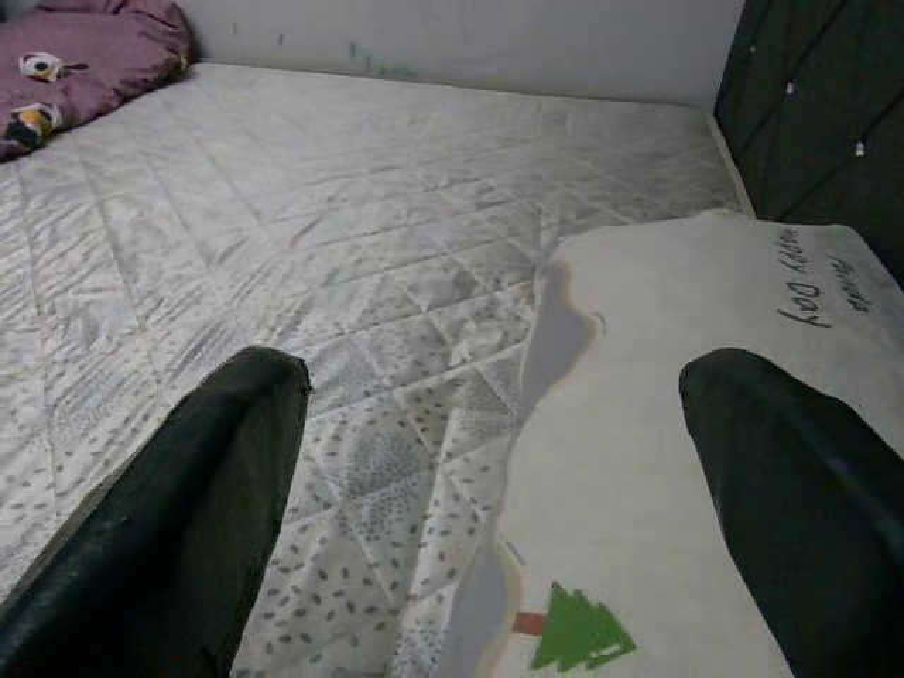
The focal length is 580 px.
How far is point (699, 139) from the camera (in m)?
1.085
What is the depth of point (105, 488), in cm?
6.1
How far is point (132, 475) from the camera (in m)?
0.061
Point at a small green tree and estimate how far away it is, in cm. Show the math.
Location: (578, 627)
Opposite edges: (542, 625), (633, 650)
Size in the image = √((633 - 542)² + (650 - 625)²) = 94 px
True size ≈ 4.4 cm
Depth = focal length · true size / size in the image = 580 · 4.4 / 94 = 27.1 cm
